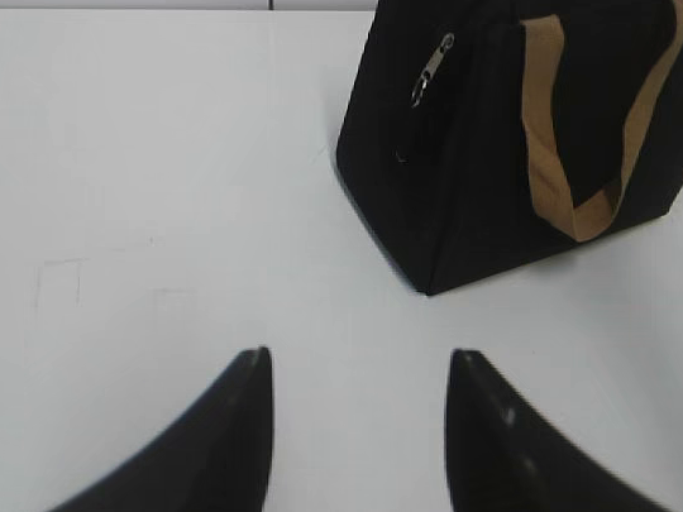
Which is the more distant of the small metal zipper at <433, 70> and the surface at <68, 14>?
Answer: the surface at <68, 14>
